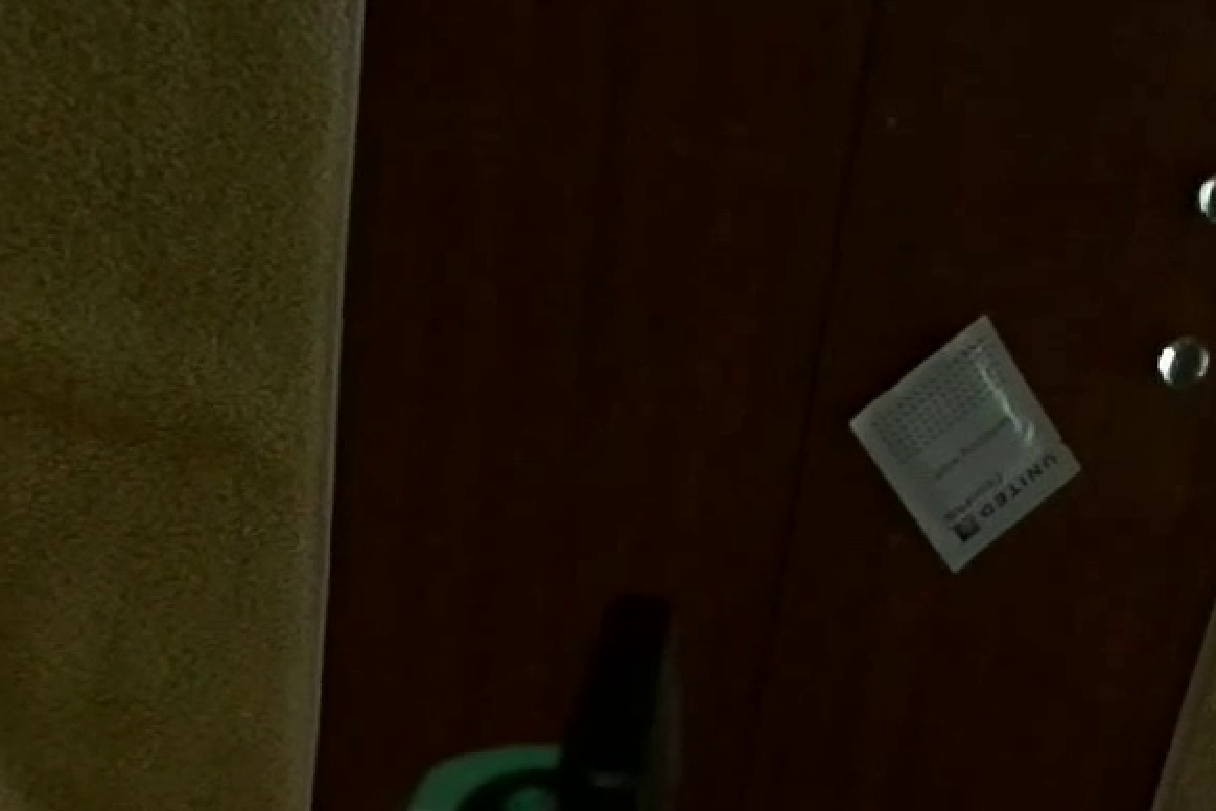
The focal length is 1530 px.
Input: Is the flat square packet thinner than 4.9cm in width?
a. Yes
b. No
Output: b
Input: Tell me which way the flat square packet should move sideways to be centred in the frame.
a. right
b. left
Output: b
